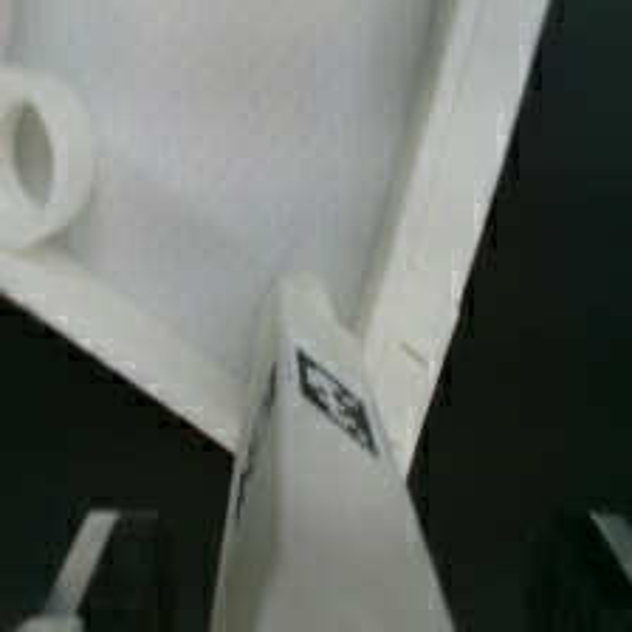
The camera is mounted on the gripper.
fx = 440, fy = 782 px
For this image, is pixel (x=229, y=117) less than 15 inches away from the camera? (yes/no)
yes

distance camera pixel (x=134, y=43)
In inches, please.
That's 6.5 inches.

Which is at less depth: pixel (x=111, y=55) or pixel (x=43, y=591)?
Pixel (x=111, y=55) is closer.

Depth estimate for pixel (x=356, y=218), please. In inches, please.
About 7.2 inches from the camera.

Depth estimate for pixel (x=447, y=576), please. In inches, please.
It's roughly 8.3 inches from the lens.

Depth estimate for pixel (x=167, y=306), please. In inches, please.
It's about 7.1 inches away.

